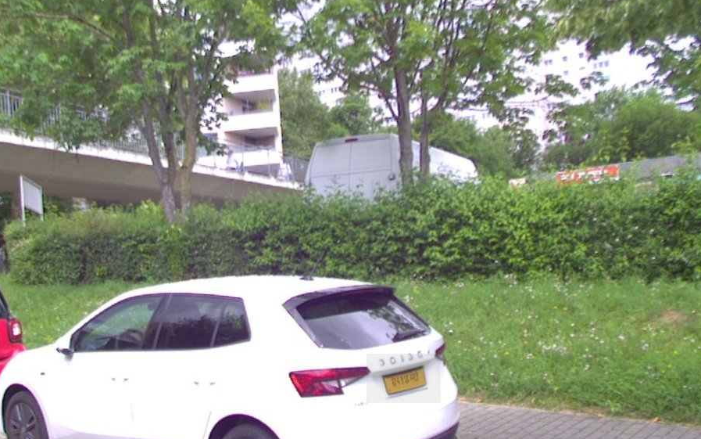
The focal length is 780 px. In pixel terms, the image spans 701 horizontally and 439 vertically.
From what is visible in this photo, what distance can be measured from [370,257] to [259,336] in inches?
310

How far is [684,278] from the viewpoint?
33.6 ft

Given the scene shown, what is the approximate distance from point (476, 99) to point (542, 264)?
11.1 ft

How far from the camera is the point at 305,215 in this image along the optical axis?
13034 mm

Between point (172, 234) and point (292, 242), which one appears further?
point (172, 234)

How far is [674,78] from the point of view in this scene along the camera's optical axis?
1185 cm

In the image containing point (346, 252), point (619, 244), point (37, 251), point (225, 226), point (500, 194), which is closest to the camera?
point (619, 244)

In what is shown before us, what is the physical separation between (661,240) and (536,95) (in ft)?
13.1

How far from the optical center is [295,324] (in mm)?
4627

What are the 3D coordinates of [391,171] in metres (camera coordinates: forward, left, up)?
(14.06, -0.67, 0.81)

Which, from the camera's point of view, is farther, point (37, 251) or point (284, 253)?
point (37, 251)

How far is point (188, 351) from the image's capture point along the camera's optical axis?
497 centimetres

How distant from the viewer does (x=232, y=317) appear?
15.9 feet

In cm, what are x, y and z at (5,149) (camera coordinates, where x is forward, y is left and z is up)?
(2192, 1011, 200)

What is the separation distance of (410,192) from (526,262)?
1.97 m

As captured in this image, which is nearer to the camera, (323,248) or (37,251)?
(323,248)

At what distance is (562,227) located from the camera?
11047 millimetres

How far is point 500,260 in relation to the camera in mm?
11563

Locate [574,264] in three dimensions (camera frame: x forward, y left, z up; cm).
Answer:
(1095, -296, -60)

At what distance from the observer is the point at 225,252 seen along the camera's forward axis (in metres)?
13.7

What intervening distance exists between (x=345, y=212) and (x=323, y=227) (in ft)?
1.48

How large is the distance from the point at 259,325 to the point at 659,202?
7328mm

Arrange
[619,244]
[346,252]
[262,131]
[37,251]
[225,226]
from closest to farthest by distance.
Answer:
[619,244] → [346,252] → [225,226] → [37,251] → [262,131]
